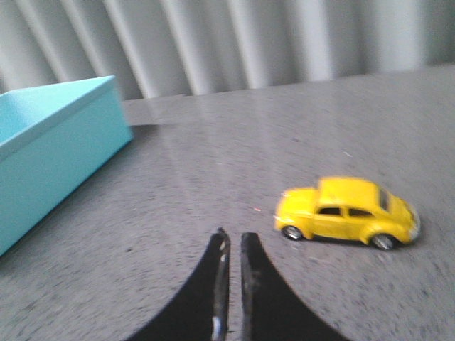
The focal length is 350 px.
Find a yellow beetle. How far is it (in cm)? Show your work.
Pixel: (351, 209)
Edge pixels: (345, 239), (352, 177)
Size in pixels = √((352 - 345)² + (239 - 177)²) = 62 px
True size ≈ 5.0 cm
Depth = focal length × true size / size in pixels = 350 × 5.0 / 62 = 28.2 cm
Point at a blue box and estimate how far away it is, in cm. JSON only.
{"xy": [62, 129], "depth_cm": 43.7}
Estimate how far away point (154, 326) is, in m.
0.065
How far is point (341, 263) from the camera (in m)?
0.264
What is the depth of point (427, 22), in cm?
52.5
